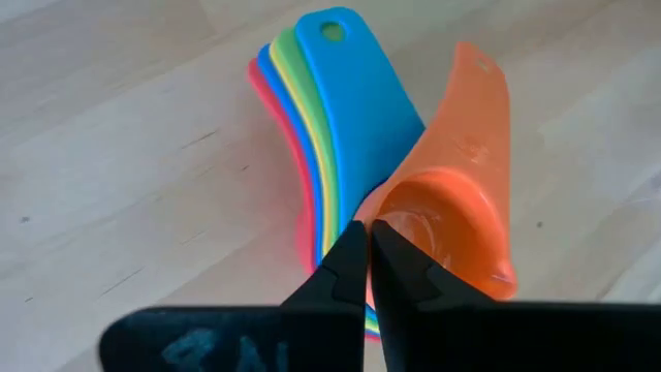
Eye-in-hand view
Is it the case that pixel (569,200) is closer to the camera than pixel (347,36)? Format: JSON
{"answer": false}
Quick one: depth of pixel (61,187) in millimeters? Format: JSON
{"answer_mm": 142}
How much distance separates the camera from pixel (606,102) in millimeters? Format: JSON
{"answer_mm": 266}
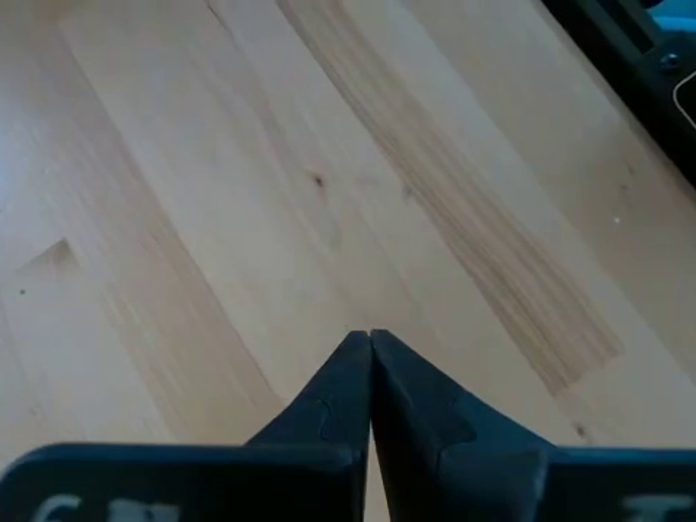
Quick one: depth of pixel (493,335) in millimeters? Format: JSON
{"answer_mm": 190}
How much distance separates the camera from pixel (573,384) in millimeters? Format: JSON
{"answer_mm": 187}
